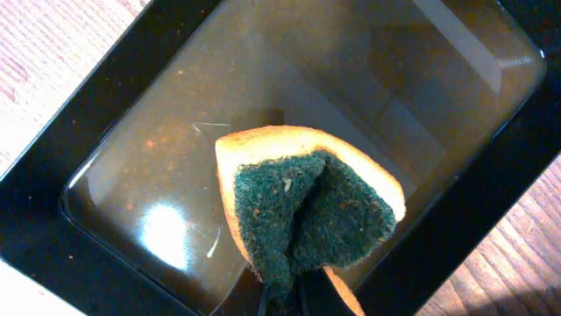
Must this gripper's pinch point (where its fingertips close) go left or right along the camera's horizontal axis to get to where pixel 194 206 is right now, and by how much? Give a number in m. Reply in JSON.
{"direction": "left", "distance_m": 0.050}

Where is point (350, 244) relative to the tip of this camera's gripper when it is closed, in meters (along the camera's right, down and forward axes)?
(0.018, -0.011, -0.021)

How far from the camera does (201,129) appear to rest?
159 millimetres

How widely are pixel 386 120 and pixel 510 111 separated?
80 mm

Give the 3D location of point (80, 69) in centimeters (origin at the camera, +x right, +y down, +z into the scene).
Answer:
(-11.0, -4.8, 15.3)

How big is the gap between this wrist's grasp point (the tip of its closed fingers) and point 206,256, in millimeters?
89

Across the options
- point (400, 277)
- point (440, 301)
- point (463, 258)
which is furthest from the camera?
point (440, 301)

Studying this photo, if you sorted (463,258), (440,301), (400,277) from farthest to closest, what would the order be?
1. (440,301)
2. (400,277)
3. (463,258)

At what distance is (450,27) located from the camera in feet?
0.540

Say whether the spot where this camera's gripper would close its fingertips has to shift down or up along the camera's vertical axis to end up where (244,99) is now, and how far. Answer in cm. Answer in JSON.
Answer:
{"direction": "up", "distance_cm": 6.7}

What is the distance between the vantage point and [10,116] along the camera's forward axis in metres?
0.153

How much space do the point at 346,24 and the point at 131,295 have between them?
0.619 ft

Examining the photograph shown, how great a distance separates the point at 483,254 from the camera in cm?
18.9

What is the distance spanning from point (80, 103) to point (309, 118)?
4.37 inches

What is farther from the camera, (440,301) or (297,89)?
(440,301)

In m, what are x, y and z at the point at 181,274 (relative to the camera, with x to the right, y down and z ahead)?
(-0.060, 0.068, 0.168)

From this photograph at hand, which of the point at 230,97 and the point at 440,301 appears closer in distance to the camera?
the point at 230,97

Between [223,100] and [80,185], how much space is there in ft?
0.301

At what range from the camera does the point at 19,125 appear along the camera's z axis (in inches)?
6.05

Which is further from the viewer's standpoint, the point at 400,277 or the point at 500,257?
the point at 500,257

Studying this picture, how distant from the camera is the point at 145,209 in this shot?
0.161m

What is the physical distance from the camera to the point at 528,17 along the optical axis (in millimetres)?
161

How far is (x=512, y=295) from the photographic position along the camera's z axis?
19.5 cm

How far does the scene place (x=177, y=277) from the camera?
0.550 ft

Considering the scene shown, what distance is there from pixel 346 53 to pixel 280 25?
1.57 inches

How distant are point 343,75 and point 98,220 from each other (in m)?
0.161

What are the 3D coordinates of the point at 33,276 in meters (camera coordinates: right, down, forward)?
(-0.108, 0.051, 0.122)
